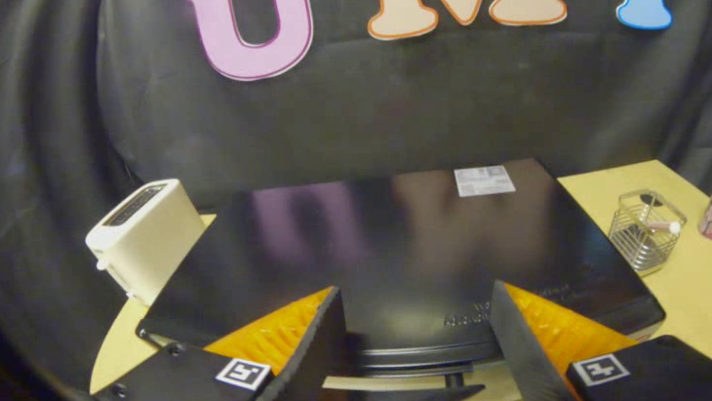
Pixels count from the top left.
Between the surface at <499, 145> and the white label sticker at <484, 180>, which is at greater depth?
the surface at <499, 145>
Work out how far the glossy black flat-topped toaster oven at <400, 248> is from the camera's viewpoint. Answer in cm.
20.5 cm
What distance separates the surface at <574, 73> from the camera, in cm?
43.3 cm
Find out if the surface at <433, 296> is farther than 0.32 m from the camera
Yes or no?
no
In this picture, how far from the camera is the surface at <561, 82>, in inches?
17.7 in
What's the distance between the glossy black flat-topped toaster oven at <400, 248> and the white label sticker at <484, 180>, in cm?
10.5 cm
